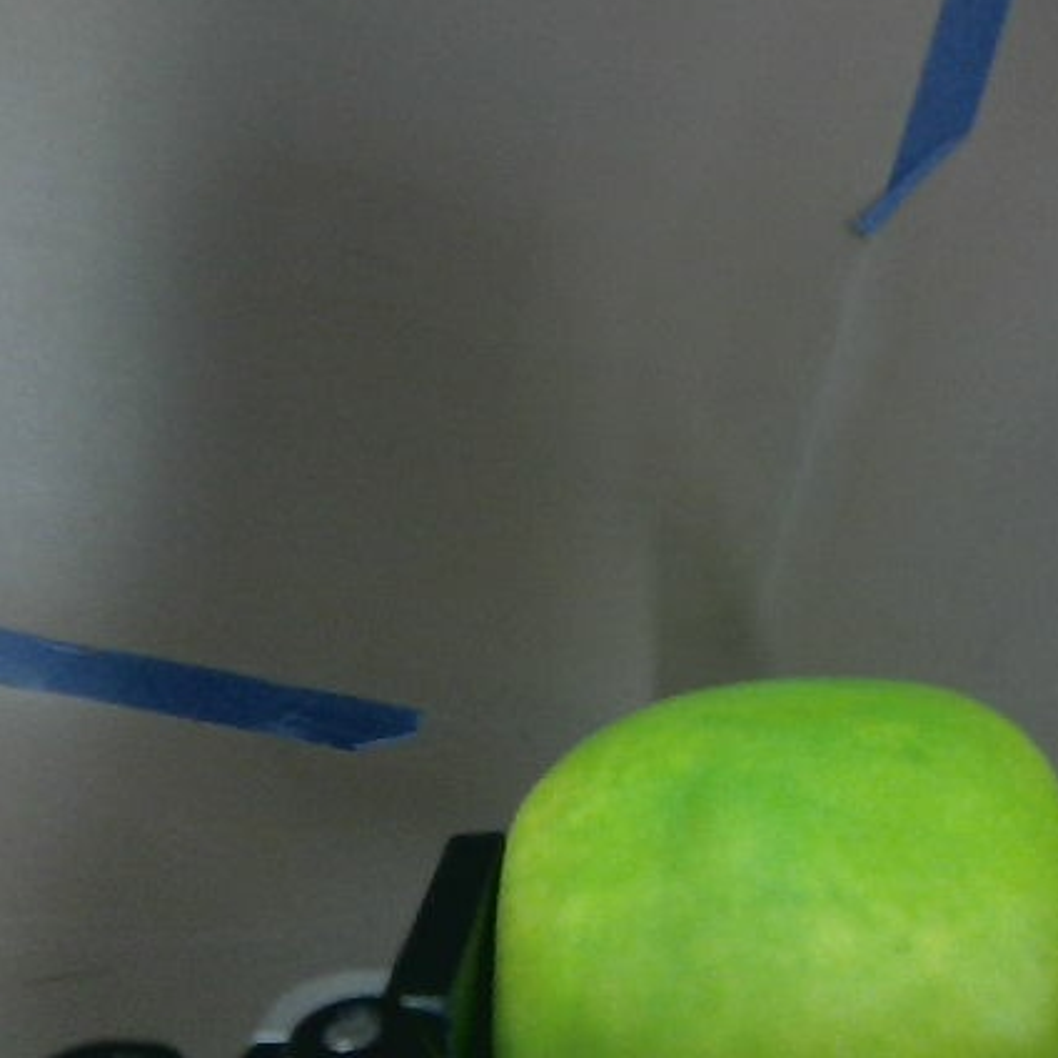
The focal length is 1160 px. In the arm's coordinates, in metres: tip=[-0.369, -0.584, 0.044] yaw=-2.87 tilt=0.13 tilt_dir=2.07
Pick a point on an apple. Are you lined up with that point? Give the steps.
Apple: pixel (772, 869)
Going straight down, the gripper lands at: (749, 741)
Error right in the picture: about -0.002 m
Error up in the picture: about 0.018 m, after correcting for the viewing angle (in raw pixels, the point is below the landing spot)
Picture right, in the arm's axes = (cos(yaw), sin(yaw)) = (cos(-2.87), sin(-2.87)) = (-0.963, -0.268)
Picture up, in the arm's axes = (-sin(yaw), cos(yaw)) = (0.268, -0.963)
Move = error right * picture right + error up * picture up = -0.002 * (-0.963, -0.268) + 0.018 * (0.268, -0.963) = (0.007, -0.017) m
New position = tip + move = (-0.369, -0.584) + (0.007, -0.017) = (-0.362, -0.601) m
Distance to move = sqrt(0.007^2 + (-0.017)^2) = 0.018 m
Lined up (within 0.02 m)? 0.018 < 0.02, so yes
